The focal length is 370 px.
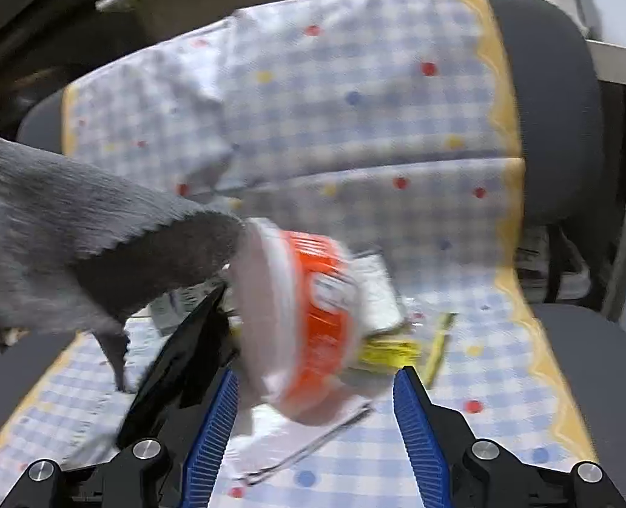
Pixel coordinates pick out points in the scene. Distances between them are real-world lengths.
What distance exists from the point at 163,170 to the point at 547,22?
49.3 cm

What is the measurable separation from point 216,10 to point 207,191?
2.111 ft

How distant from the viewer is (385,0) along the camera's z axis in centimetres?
34.2

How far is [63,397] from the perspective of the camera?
0.346m

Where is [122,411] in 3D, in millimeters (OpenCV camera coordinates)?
(-191, 153, 315)

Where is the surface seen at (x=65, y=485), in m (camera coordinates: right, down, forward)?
(-0.056, 0.050, 0.058)

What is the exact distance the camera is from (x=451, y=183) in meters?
0.365

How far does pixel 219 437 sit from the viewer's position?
89 mm

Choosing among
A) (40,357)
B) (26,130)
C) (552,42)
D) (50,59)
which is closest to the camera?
(552,42)

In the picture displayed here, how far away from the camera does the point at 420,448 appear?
85 mm

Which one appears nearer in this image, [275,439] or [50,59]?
[275,439]

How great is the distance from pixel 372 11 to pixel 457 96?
0.132 m

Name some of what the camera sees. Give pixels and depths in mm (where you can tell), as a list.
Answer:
- black sheet (182, 356)
- yellow wrapper (395, 350): 337 mm
- white paper sachet (304, 435): 270 mm
- orange-and-white paper bowl (310, 320)
- cloth (67, 235)

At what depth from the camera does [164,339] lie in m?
0.420

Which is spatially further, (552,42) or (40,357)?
(40,357)

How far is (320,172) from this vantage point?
1.262 feet

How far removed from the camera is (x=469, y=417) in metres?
0.261

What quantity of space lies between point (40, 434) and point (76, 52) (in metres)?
1.075
